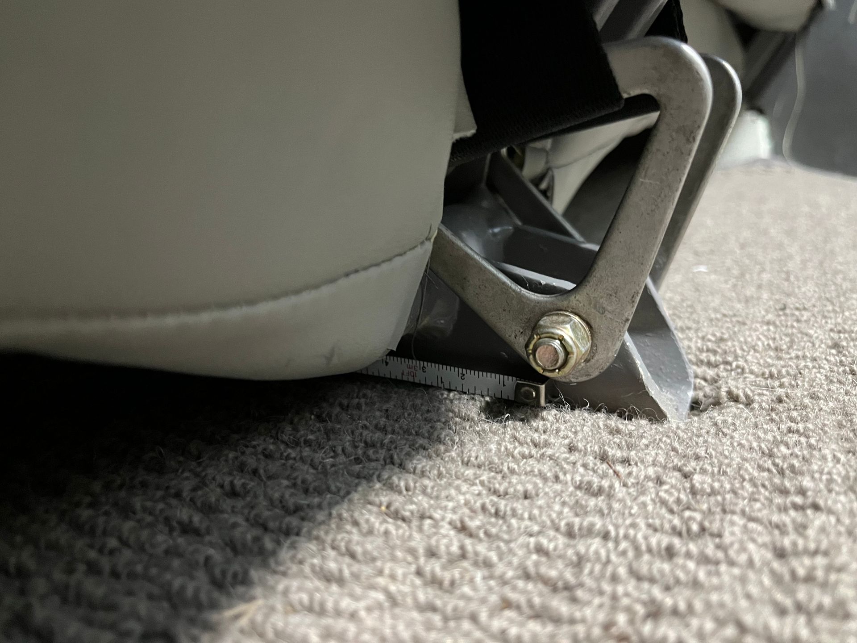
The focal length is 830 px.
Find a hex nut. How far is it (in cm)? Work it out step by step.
Location: (559, 344)
Endpoints: (535, 369), (580, 319)
Size in pixels = √((580 − 535)² + (369 − 319)²) = 67 px
Actual size ≈ 2.8 cm
Distance = focal length × actual size / size in pixels = 830 × 2.8 / 67 = 34.7 cm
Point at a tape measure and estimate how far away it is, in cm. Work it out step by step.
Location: (459, 380)
Endpoints: (357, 371), (544, 395)
Size in pixels = √((544 − 357)² + (395 − 371)²) = 189 px
Actual size ≈ 9.0 cm
Distance = focal length × actual size / size in pixels = 830 × 9.0 / 189 = 39.5 cm
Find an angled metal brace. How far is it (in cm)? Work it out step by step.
Location: (626, 225)
Endpoints: (516, 352), (704, 64)
Size in pixels = √((704 − 516)² + (352 − 64)²) = 344 px
Actual size ≈ 13.6 cm
Distance = focal length × actual size / size in pixels = 830 × 13.6 / 344 = 32.8 cm
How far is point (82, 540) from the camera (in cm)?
29.4
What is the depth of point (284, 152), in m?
0.258
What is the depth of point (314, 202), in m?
0.268
